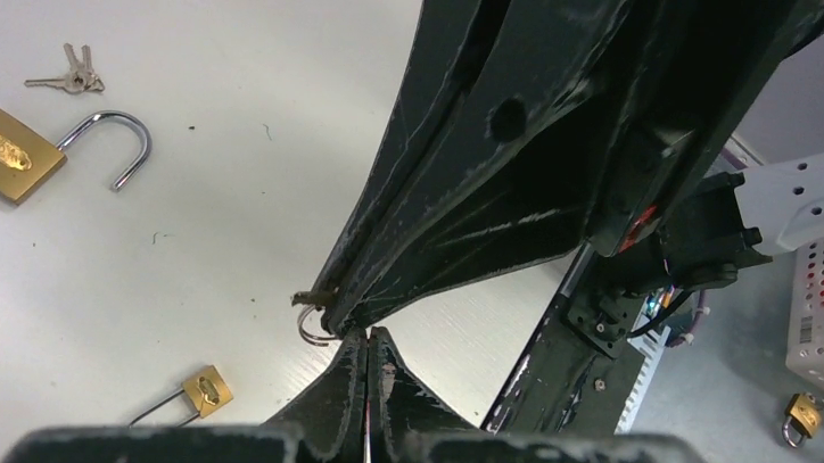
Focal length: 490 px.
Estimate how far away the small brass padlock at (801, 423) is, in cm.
54.3
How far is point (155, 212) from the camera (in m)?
0.39
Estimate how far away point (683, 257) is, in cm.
40.4
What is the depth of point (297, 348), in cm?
39.5
